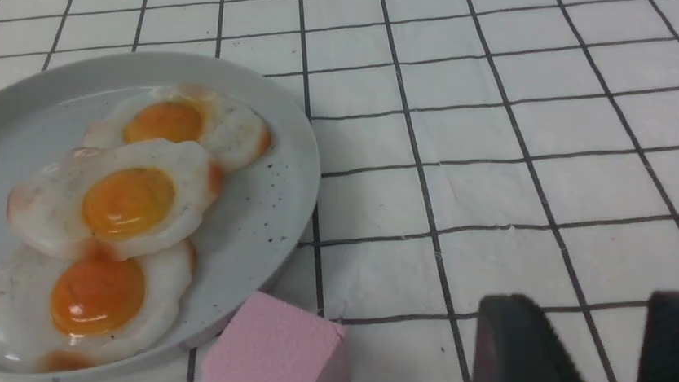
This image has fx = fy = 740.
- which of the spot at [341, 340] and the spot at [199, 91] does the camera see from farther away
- The spot at [199, 91].
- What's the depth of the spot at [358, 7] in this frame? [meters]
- 0.419 m.
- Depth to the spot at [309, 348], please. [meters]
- 0.213 m.
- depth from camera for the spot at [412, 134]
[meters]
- 0.341 m.
